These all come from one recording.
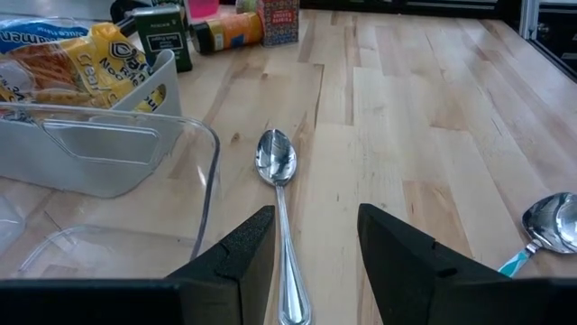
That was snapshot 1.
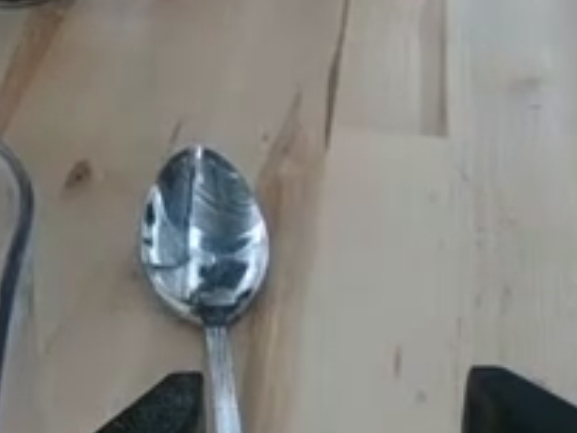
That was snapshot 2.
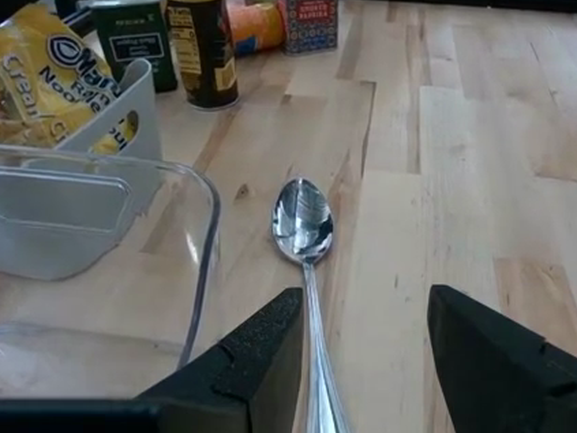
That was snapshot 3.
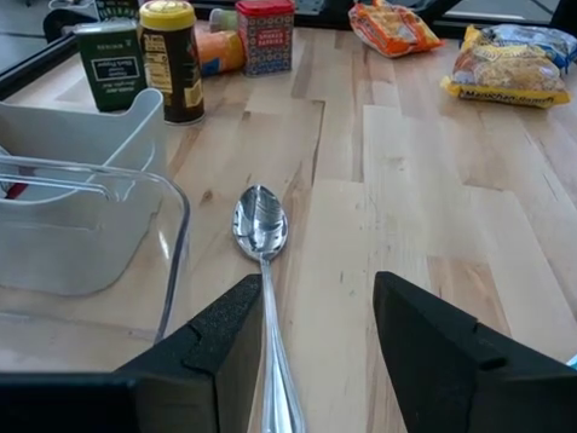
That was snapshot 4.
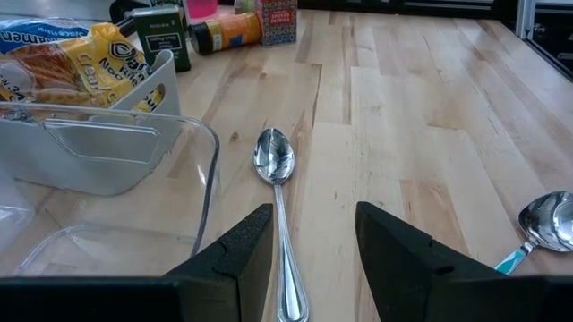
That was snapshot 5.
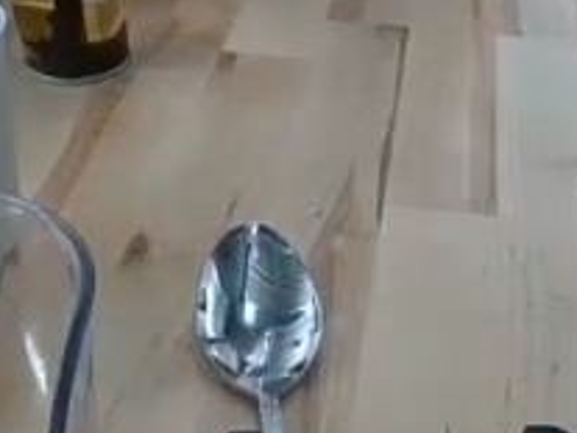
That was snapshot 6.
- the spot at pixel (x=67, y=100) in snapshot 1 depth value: 8.2 inches.
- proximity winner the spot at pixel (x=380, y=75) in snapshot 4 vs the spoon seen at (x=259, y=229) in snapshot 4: The spoon seen at (x=259, y=229) in snapshot 4.
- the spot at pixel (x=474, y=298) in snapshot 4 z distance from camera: 9.9 inches.
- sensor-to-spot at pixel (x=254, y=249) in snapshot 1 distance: 2.8 inches.
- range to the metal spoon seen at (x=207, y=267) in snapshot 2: 10.5 inches.
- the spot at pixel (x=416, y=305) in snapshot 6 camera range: 11.8 inches.
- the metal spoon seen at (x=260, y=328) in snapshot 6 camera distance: 10.6 inches.
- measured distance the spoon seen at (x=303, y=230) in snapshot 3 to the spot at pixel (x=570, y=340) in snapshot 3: 6.2 inches.
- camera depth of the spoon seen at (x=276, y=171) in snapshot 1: 10.4 inches.
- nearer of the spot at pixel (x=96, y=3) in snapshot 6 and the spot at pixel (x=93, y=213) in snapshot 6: The spot at pixel (x=93, y=213) in snapshot 6.
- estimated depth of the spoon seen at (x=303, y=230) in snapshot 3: 10.6 inches.
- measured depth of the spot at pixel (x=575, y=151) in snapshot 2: 13.3 inches.
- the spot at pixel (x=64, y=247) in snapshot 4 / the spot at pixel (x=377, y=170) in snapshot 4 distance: 10.1 inches.
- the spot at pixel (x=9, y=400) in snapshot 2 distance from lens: 9.6 inches.
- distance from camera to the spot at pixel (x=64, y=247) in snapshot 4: 8.6 inches.
